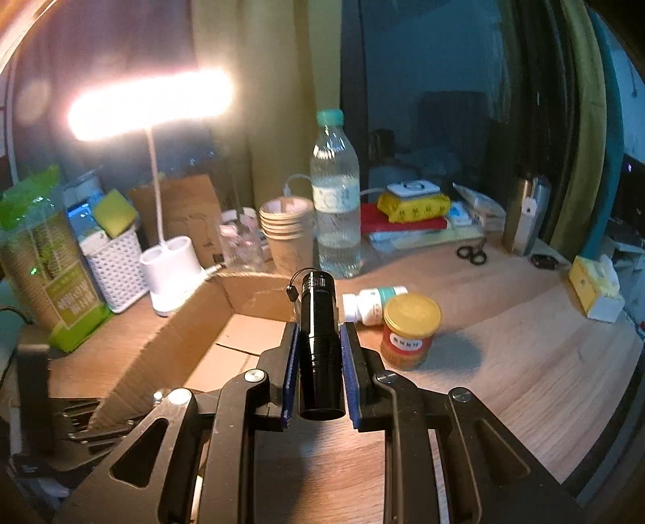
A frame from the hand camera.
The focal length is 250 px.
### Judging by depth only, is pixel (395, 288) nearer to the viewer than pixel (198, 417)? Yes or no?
no

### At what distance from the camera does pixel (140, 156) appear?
37.5 cm

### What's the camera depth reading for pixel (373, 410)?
6.8 cm

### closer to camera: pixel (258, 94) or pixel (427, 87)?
pixel (258, 94)

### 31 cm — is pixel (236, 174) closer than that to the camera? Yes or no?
no

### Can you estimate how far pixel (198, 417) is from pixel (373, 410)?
5.7 cm

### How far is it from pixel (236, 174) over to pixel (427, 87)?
54.3 cm

